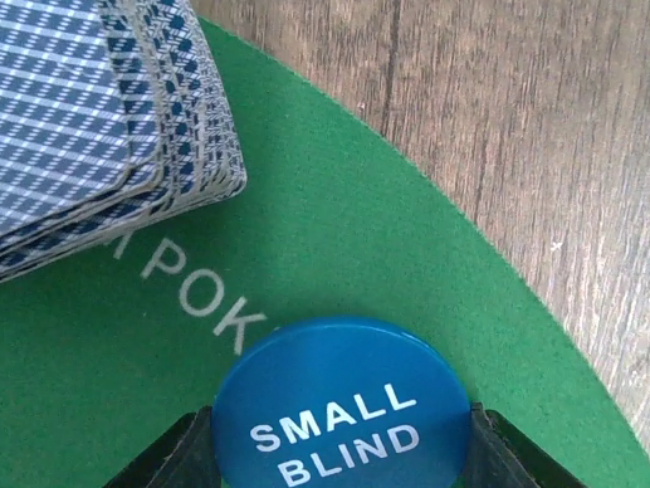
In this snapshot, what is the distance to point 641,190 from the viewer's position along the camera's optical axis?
91 mm

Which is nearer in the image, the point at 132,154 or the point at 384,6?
the point at 132,154

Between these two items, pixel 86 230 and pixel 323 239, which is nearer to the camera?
pixel 86 230

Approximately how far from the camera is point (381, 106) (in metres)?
0.098

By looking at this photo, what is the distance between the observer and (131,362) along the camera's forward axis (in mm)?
106

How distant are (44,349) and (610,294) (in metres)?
0.119

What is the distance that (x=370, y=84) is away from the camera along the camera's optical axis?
9.8cm

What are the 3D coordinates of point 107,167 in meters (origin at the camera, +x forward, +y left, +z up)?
(0.065, 0.028, 0.010)

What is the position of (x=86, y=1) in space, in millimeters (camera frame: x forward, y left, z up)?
(67, 32, 32)

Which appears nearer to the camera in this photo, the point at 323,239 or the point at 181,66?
the point at 181,66

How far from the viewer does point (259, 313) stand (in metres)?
0.101

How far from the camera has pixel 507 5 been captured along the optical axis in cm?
9.4

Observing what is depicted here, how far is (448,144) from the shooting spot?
96mm

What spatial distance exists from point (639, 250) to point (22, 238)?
0.341 feet

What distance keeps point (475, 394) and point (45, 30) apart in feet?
0.304

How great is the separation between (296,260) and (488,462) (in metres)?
0.051

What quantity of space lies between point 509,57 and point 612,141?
0.025m

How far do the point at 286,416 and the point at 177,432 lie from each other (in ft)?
0.061

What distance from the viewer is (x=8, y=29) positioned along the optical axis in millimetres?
68

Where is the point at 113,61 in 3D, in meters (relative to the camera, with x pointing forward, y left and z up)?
(0.066, 0.028, 0.024)

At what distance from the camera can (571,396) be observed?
3.61 inches
